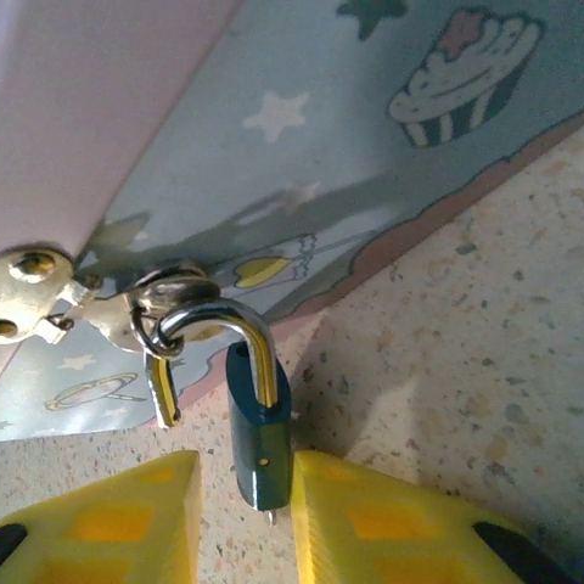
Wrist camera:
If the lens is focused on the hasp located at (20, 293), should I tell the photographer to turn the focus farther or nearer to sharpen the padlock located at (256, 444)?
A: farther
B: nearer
A
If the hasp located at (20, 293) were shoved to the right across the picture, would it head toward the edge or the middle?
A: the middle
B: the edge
A
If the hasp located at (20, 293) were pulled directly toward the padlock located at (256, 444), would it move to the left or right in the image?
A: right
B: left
A
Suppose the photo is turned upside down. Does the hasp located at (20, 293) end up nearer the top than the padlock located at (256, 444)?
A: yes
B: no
B
